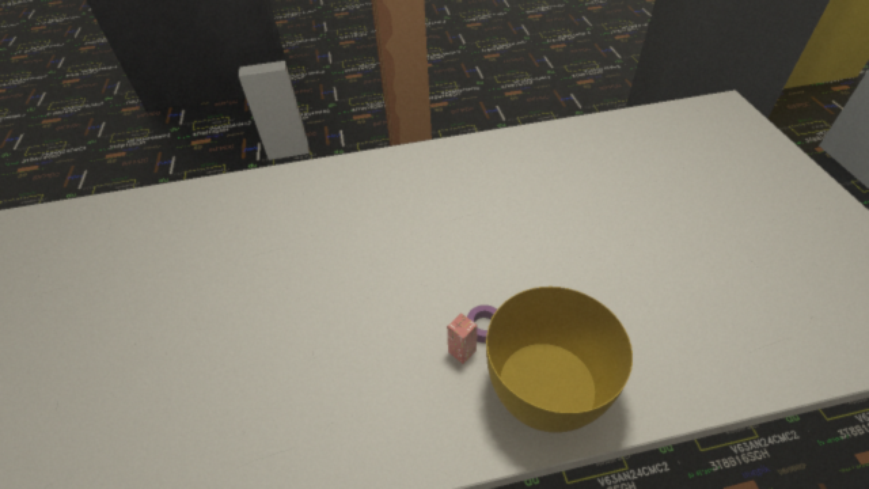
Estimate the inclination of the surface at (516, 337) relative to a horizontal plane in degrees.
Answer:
71
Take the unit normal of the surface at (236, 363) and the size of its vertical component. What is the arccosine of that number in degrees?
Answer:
0
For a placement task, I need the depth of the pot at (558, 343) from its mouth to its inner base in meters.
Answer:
0.10
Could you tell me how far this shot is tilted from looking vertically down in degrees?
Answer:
41
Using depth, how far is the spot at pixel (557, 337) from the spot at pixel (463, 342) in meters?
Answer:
0.14
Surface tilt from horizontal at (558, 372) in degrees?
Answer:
0
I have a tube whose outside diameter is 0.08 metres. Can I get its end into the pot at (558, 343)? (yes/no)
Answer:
Yes
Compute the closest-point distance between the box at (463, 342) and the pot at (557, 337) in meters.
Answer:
0.02
